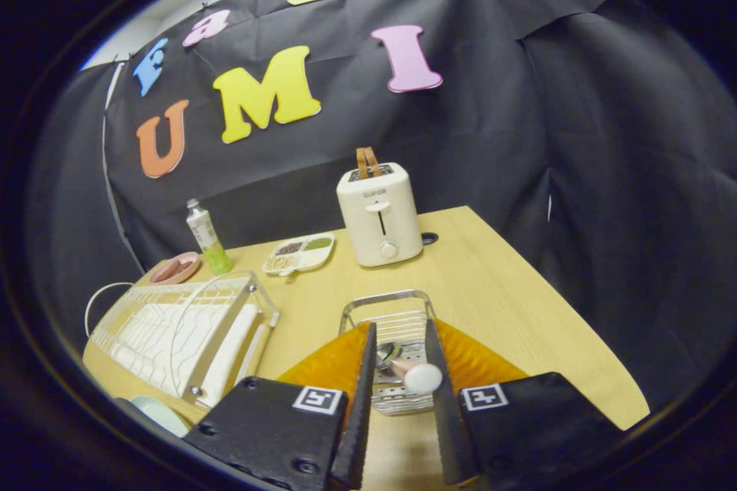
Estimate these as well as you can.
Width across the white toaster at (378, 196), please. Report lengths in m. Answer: roughly 0.112 m
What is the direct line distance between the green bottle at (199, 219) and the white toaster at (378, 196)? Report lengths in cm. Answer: roughly 42.8 cm
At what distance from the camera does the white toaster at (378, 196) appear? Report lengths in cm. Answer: roughly 36.3 cm
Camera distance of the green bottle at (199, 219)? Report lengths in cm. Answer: roughly 42.3 cm
